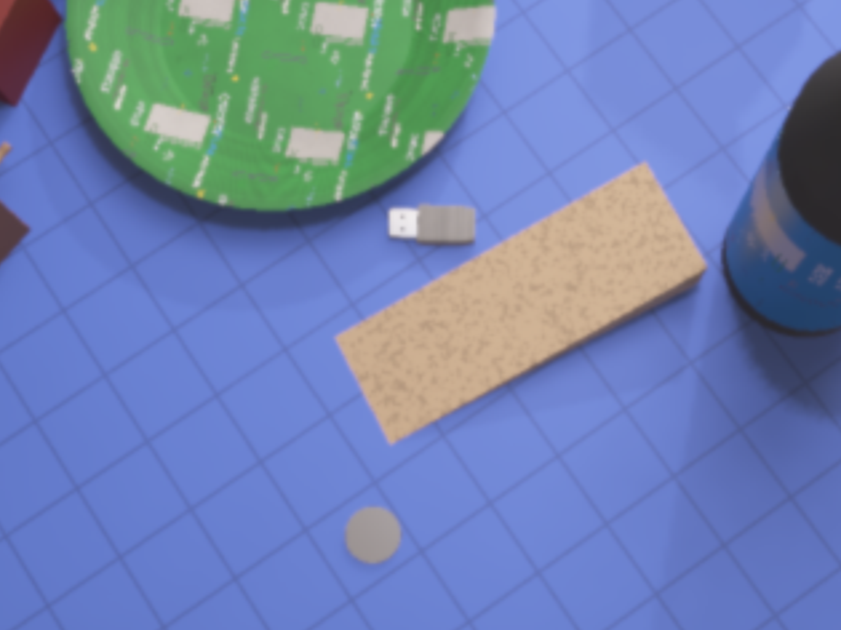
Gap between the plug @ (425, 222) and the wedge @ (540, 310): 0.008 m
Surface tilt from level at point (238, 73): 0 degrees
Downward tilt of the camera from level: 76 degrees
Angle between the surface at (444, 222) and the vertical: 90 degrees
